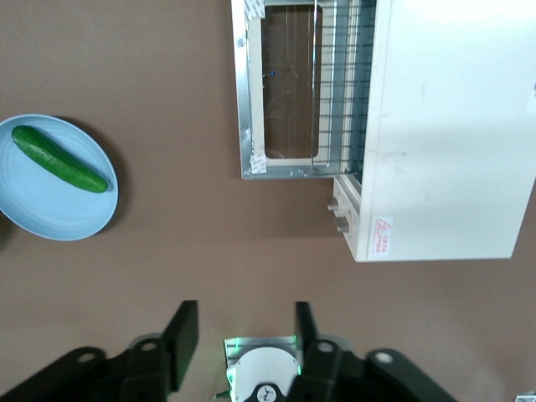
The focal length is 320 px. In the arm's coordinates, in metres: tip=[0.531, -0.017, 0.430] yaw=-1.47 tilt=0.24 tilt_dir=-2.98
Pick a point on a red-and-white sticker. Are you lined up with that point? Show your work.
Red-and-white sticker: at (383, 222)
Going straight down, the gripper lands at: (262, 146)
Offset right in the picture ≈ 0.147 m
Offset up in the picture ≈ -0.061 m
Picture right, in the arm's axes = (cos(yaw), sin(yaw)) = (cos(-1.47), sin(-1.47)) = (0.101, -0.995)
Picture up, in the arm's axes = (-sin(yaw), cos(yaw)) = (0.995, 0.101)
Move = offset right × picture right + offset up × picture up = 0.147 × (0.101, -0.995) + (-0.061) × (0.995, 0.101) = (-0.046, -0.152) m
New position = tip + move = (0.531, -0.017) + (-0.046, -0.152) = (0.485, -0.169) m
Distance to move = √((-0.046)² + (-0.152)²) = 0.159 m
Lined up (within 0.02 m)? 0.159 ≥ 0.02, so no
